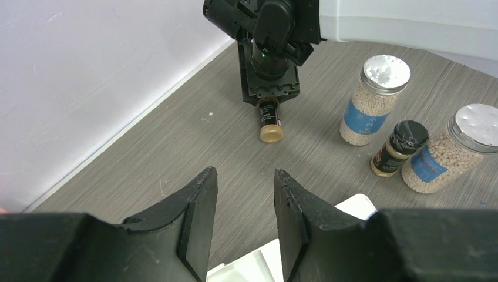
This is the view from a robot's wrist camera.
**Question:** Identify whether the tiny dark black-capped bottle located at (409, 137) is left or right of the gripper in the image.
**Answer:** right

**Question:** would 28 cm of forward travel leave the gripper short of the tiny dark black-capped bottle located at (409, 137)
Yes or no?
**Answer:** no

